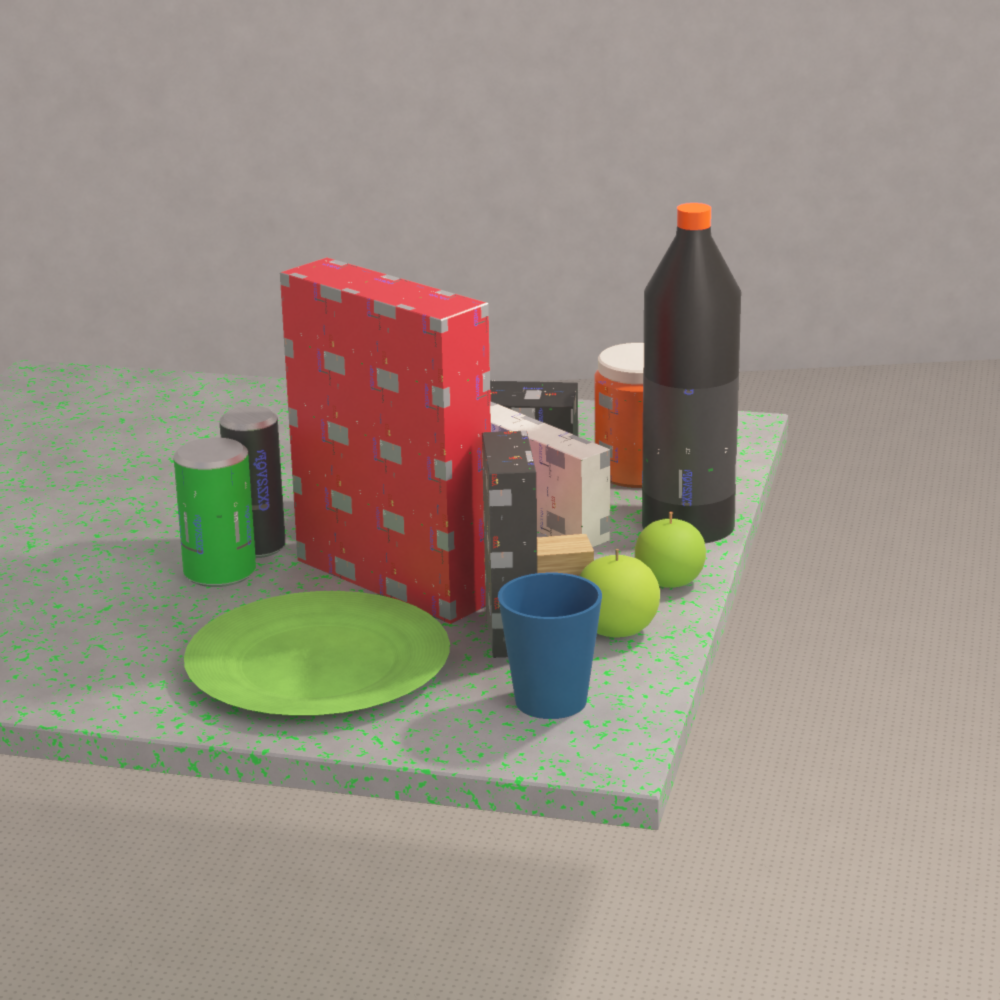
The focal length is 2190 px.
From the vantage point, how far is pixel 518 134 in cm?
432.0

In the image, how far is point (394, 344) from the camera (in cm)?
183.1

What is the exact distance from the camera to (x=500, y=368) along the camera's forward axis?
4.516 m

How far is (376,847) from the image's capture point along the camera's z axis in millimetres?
2935

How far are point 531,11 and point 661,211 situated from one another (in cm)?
48.5

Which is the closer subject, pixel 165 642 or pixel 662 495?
pixel 165 642

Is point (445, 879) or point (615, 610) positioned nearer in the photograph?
point (615, 610)

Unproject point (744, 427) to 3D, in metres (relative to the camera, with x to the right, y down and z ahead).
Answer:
(0.257, -0.076, 2.298)

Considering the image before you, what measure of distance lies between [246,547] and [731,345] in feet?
1.553

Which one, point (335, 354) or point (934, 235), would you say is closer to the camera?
point (335, 354)

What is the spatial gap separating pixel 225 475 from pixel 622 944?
1058 millimetres

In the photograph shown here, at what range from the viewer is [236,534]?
1955 mm

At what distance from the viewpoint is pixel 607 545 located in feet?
6.684

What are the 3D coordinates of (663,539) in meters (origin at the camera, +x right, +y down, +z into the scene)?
(0.144, 0.035, 1.923)

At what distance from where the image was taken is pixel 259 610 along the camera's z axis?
1.899 meters

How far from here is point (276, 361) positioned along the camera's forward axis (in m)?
4.467

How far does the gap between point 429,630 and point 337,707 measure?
0.148 m
